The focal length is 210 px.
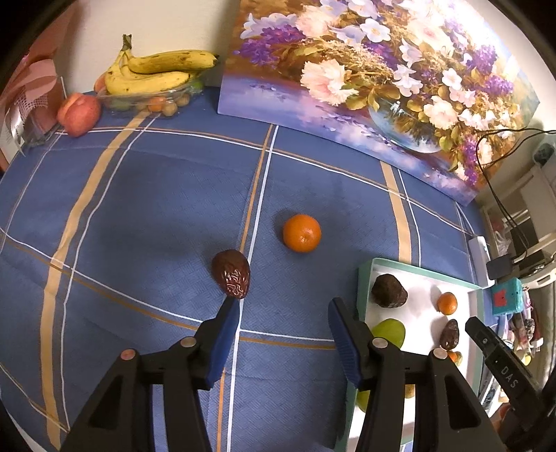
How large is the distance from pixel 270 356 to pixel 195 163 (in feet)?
0.762

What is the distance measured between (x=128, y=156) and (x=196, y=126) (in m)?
0.108

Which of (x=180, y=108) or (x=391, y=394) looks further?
(x=180, y=108)

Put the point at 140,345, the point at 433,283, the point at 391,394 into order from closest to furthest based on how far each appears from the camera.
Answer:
the point at 391,394 → the point at 140,345 → the point at 433,283

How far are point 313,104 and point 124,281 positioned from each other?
0.334 meters

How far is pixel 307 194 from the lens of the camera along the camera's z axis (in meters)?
0.255

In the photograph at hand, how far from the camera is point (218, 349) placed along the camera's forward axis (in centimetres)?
7.8

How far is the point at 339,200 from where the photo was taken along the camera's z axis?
265mm

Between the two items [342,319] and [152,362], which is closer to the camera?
[152,362]

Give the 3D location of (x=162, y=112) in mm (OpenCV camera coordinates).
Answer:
(-188, -207, 252)

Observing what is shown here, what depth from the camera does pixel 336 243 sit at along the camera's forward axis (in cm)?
24.0

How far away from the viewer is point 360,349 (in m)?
0.073

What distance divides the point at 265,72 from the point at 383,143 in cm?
22.2

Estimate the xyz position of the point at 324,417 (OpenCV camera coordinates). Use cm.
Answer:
(4.4, 17.9, 16.4)

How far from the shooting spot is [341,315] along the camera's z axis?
95 mm

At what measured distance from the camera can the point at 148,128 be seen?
24.2 cm

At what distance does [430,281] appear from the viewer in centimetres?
25.3
